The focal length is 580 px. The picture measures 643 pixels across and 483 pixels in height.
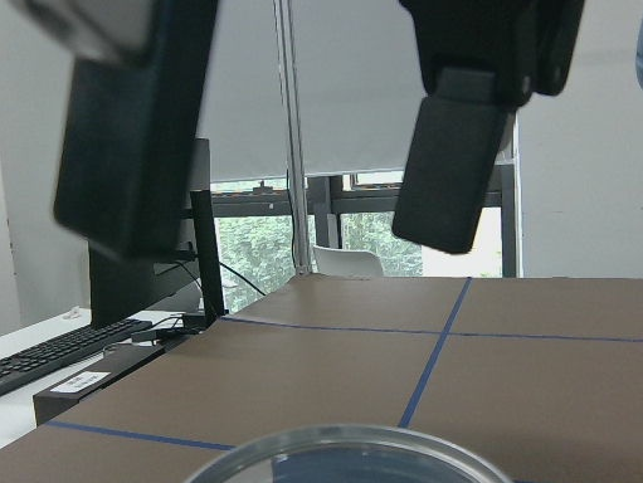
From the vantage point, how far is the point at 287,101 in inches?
51.95

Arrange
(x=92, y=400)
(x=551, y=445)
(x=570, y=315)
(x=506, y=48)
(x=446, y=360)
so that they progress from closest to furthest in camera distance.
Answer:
(x=506, y=48)
(x=551, y=445)
(x=92, y=400)
(x=446, y=360)
(x=570, y=315)

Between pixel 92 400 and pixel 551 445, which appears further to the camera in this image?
pixel 92 400

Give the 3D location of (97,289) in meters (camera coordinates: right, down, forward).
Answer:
(-0.352, 0.076, 0.918)

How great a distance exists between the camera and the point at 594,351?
790mm

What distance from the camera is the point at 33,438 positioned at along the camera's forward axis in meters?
0.635

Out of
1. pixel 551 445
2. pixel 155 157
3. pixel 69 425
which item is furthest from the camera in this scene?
pixel 69 425

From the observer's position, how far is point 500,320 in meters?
0.945

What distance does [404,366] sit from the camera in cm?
77.3

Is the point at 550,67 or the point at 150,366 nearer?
the point at 550,67

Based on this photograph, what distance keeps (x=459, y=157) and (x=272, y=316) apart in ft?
2.994

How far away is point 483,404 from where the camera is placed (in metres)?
0.649

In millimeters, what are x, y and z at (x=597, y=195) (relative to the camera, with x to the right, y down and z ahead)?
(1051, -176, 2226)

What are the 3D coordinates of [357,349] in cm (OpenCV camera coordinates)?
(5.3, 15.6, 85.1)

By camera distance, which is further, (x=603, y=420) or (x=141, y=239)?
(x=603, y=420)

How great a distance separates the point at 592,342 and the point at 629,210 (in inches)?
63.25

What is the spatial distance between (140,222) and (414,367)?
704 mm

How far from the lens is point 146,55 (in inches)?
3.64

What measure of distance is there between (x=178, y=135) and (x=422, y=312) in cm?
95.0

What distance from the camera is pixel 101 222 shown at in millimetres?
101

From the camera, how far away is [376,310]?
1.045 meters

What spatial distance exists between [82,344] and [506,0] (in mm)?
1276

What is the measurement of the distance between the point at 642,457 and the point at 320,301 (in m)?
0.684
